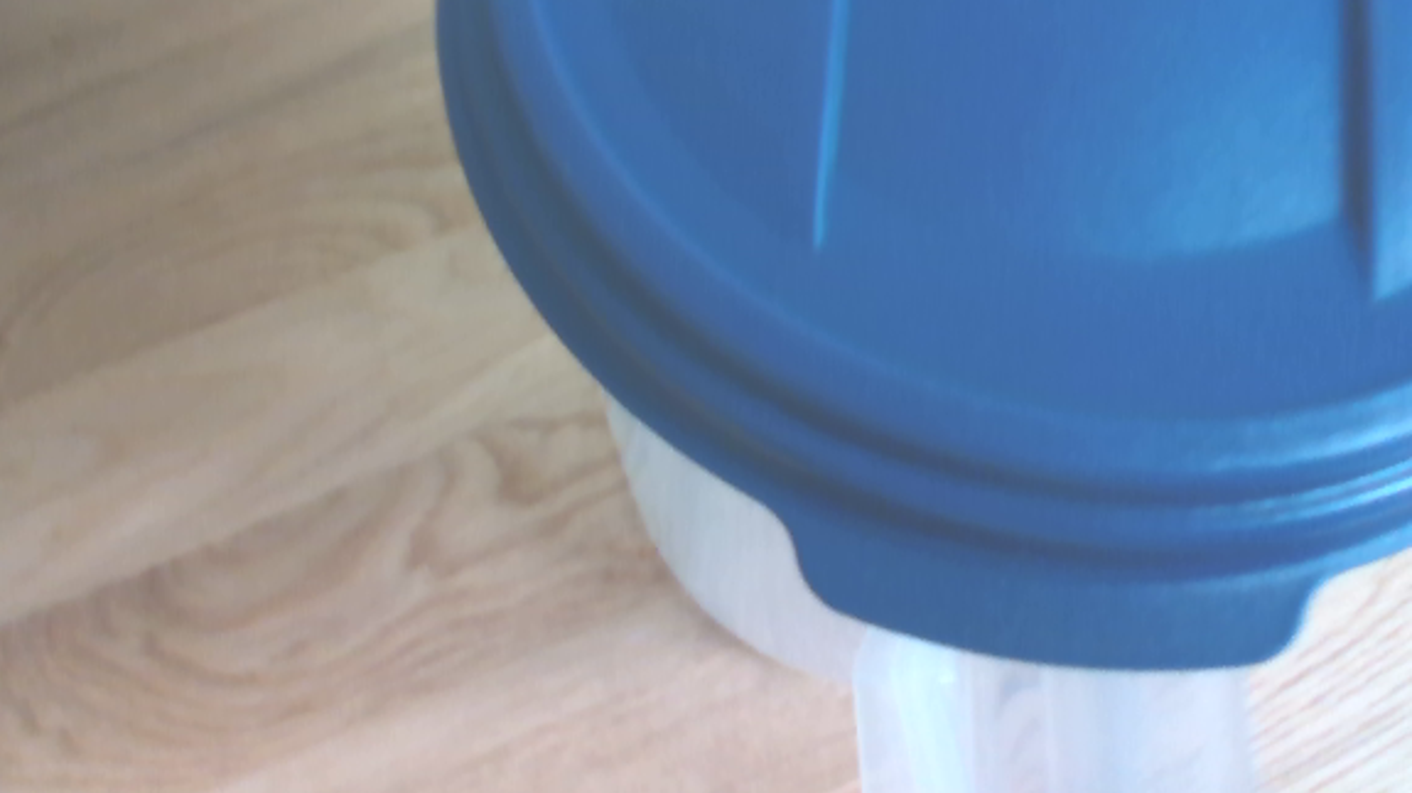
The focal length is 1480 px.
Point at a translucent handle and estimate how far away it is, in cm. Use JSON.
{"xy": [956, 725], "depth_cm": 32.7}
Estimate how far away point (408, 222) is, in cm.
38.5
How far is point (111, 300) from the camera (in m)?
0.38
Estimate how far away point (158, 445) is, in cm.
36.1
